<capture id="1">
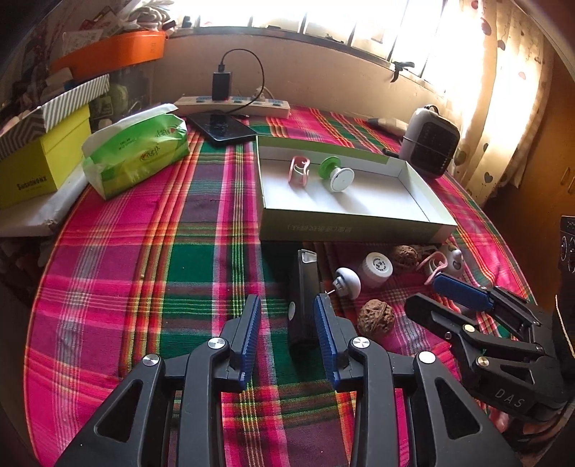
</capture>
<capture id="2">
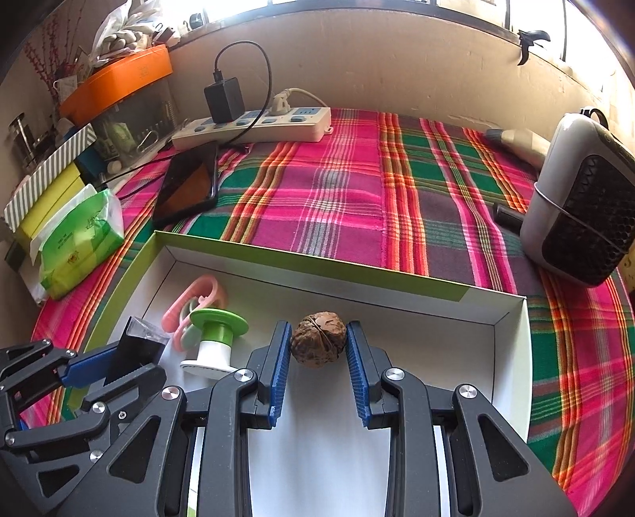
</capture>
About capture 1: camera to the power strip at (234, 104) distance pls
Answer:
I'd say 38.1 centimetres.
